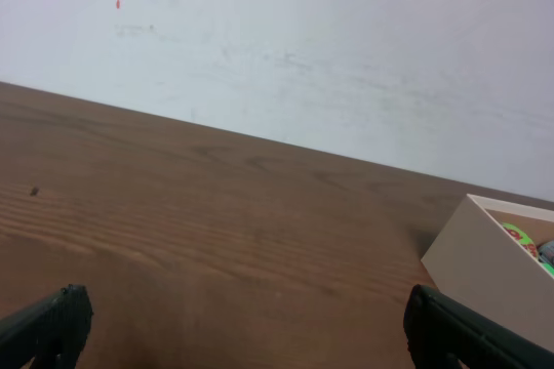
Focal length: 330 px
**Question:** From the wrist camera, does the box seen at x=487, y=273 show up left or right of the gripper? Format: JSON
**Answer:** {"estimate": "right"}

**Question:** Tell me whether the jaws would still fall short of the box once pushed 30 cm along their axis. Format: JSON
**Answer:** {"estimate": false}

